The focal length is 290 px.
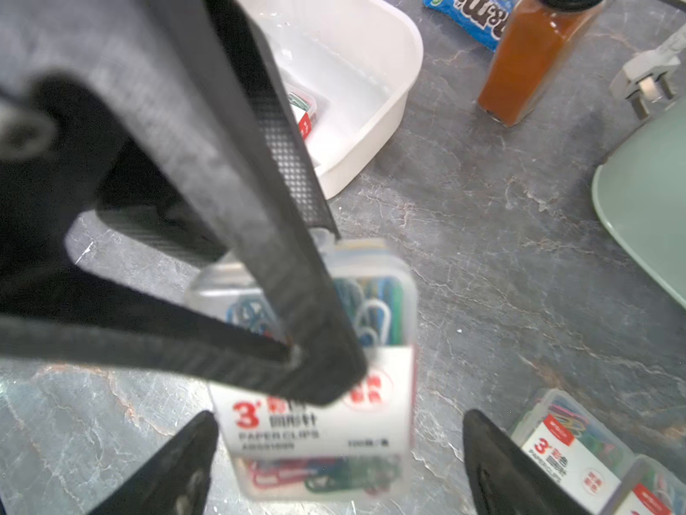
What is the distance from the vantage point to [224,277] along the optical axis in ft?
0.215

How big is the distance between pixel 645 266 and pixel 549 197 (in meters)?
0.076

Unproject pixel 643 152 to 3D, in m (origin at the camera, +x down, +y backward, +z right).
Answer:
(-0.062, -0.182, 0.189)

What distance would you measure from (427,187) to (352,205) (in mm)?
68

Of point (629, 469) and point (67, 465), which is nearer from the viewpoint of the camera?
point (629, 469)

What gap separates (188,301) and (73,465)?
0.296 metres

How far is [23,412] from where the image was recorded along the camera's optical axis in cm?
25.2

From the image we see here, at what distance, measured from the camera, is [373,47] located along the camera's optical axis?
0.252m

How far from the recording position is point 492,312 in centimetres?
22.4

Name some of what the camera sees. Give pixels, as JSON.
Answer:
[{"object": "storage box", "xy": [382, 103]}]

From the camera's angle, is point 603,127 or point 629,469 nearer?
point 629,469

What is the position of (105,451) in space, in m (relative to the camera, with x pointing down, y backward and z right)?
(0.149, -0.235, -0.196)

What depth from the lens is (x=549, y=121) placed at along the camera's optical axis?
25.6 centimetres

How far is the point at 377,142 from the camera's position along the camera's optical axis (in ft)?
0.783

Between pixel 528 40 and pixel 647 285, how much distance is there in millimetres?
186

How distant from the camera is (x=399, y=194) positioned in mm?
258

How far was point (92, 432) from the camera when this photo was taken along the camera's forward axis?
0.787 ft

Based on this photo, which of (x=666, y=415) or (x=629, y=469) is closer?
(x=629, y=469)
